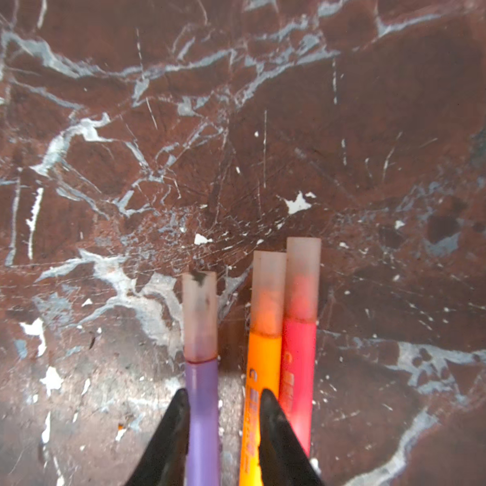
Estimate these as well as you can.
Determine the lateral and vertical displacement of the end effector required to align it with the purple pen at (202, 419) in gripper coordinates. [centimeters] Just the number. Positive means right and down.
-0.6, 2.4
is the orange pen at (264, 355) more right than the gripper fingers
yes
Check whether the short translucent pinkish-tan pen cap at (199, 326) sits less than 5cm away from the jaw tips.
yes
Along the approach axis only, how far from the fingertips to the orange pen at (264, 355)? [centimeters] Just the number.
2.5
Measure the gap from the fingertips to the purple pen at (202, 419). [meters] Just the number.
0.027
